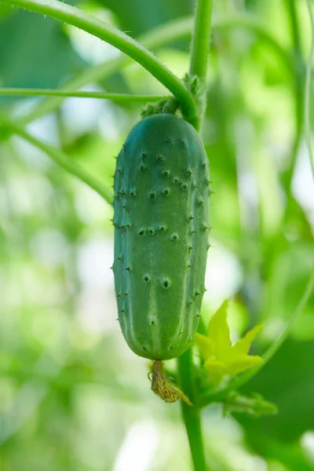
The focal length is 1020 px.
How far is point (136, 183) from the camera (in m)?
0.408
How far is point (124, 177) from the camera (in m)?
0.416
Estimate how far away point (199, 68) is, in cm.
43.4
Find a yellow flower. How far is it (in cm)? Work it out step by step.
Pixel: (224, 348)
Opposite edges: (215, 313), (233, 374)
Apparent size = √((233 - 215)² + (374 - 313)²) = 64 px
Real size ≈ 2.8 cm
Depth = focal length × real size / apparent size = 1020 × 2.8 / 64 = 44.6 cm
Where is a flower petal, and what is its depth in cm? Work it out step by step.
Pixel: (220, 332)
Opposite edges: (220, 359), (221, 304)
Apparent size = √((221 - 220)² + (359 - 304)²) = 55 px
Real size ≈ 2.4 cm
Depth = focal length × real size / apparent size = 1020 × 2.4 / 55 = 44.5 cm
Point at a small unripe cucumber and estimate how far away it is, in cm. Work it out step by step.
Pixel: (160, 236)
Opposite edges: (158, 356), (162, 114)
Apparent size = √((162 - 158)² + (356 - 114)²) = 242 px
Real size ≈ 9.6 cm
Depth = focal length × real size / apparent size = 1020 × 9.6 / 242 = 40.5 cm
